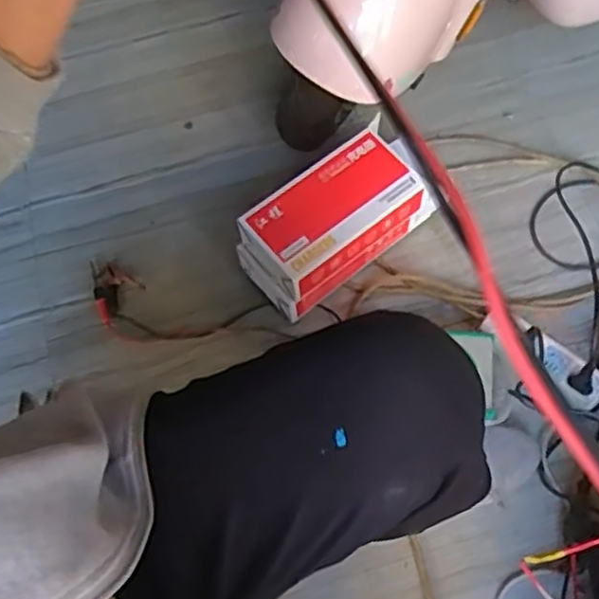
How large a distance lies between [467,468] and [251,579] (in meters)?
0.338

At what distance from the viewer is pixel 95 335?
36.23 inches

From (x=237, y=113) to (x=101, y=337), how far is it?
0.396 metres

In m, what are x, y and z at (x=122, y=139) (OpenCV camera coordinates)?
(-0.265, -0.239, 1.040)

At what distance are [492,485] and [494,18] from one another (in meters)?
0.733

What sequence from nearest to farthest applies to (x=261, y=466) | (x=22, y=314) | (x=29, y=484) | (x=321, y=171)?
(x=29, y=484), (x=261, y=466), (x=321, y=171), (x=22, y=314)

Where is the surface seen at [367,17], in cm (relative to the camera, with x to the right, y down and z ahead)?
(7.4, -30.5, 74.6)

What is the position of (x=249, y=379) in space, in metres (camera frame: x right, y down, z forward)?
(-0.030, 0.049, 0.412)

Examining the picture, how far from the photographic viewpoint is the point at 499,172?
97.8 centimetres

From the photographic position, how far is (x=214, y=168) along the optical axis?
40.09 inches

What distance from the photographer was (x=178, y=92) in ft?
3.490

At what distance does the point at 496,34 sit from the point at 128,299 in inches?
27.59

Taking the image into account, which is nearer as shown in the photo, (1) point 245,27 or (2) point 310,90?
(2) point 310,90

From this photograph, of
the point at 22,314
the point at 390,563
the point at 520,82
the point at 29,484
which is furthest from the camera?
the point at 520,82

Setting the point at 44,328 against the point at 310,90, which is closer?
the point at 310,90

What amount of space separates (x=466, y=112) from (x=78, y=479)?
869 millimetres

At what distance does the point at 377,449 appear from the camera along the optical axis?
37.3 centimetres

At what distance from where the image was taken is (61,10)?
330 mm

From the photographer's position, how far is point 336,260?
2.708 ft

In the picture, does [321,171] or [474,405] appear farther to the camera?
[321,171]

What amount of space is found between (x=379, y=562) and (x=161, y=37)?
0.858m

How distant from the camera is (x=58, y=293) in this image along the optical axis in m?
0.952

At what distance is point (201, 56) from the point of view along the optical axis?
108.7cm
